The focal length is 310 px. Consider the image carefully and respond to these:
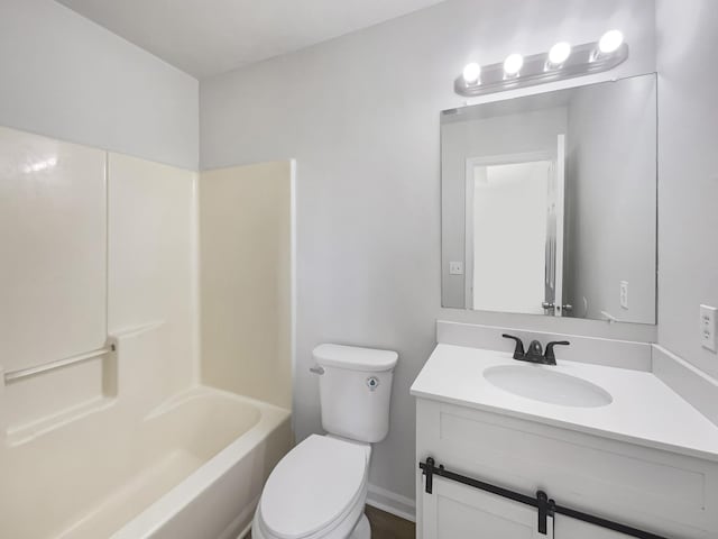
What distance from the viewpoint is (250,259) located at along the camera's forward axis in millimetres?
1906

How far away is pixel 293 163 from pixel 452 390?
145 centimetres

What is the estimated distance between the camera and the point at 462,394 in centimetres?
100

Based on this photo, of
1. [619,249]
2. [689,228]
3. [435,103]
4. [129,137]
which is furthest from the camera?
[129,137]

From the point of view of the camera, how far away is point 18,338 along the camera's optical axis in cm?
130

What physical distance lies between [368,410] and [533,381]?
0.73 meters

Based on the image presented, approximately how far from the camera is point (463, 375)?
3.79ft

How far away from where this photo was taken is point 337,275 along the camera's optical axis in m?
1.71

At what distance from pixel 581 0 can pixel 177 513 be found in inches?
99.0

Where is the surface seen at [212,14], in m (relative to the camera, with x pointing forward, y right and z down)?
(1.52, -0.72, -1.26)

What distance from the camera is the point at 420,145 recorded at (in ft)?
4.94

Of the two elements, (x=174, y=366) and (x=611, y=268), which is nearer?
(x=611, y=268)

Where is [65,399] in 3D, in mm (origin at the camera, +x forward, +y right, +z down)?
(1468, -1398, 617)

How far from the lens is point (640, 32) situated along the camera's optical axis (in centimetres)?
117

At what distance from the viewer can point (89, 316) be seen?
1532 mm

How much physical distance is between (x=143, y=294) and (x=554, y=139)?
7.34 ft

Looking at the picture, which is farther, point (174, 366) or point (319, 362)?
point (174, 366)

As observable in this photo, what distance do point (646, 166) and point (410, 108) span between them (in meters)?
0.99

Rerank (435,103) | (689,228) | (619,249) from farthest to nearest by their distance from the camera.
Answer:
(435,103)
(619,249)
(689,228)

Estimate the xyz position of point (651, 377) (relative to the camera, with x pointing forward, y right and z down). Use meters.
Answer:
(1.12, 1.07, 0.39)

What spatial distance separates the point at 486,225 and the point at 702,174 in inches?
26.4

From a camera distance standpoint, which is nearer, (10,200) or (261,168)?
(10,200)

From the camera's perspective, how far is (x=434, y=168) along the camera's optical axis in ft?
4.87
